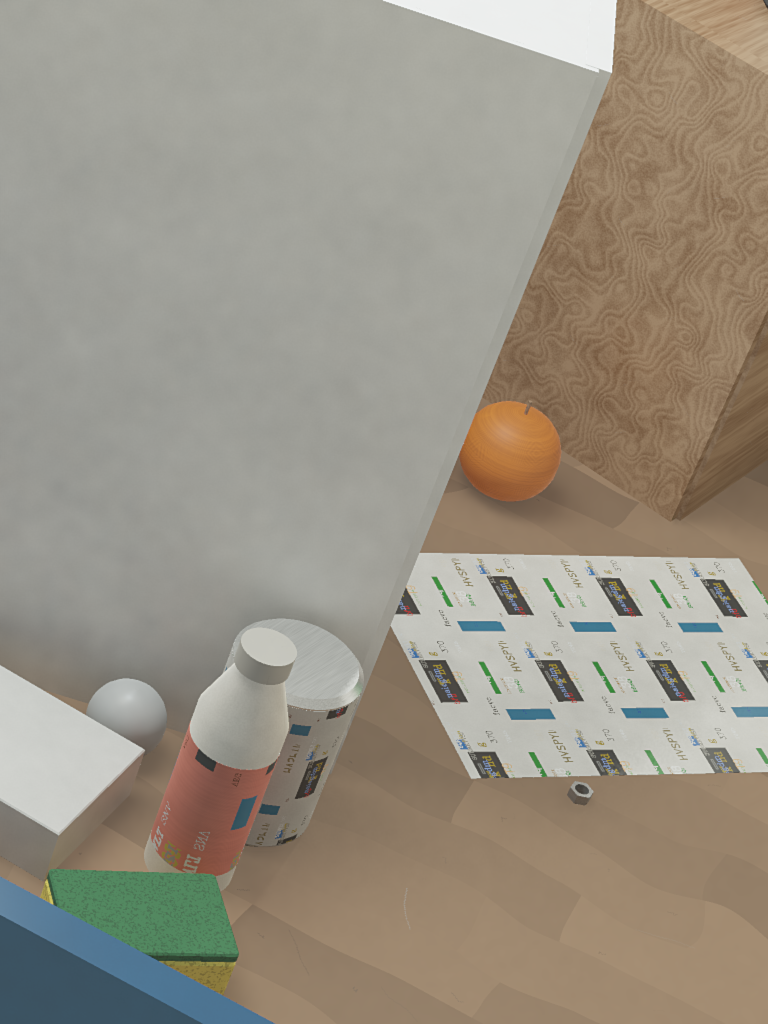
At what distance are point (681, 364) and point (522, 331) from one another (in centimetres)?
12.5

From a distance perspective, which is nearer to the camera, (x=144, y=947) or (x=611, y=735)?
(x=144, y=947)

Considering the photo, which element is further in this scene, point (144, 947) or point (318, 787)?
point (318, 787)

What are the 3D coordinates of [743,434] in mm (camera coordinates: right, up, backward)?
(250, 54, -2027)

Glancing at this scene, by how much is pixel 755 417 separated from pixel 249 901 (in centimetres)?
62.4

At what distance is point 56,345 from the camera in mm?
1536

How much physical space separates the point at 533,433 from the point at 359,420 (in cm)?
40.5

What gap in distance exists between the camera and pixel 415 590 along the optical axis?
1854 millimetres

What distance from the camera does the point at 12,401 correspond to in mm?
1558

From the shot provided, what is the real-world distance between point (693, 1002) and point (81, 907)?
0.362m

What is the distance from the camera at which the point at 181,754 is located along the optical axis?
1535 millimetres

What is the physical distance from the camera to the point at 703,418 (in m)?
1.970

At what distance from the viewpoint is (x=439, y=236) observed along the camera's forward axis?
4.854 feet

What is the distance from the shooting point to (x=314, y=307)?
150.9cm

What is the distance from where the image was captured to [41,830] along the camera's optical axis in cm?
152.3

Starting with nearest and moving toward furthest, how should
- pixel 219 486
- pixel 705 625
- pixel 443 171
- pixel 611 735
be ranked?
pixel 443 171
pixel 219 486
pixel 611 735
pixel 705 625

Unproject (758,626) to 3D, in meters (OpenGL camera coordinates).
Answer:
(0.249, -0.076, -1.943)
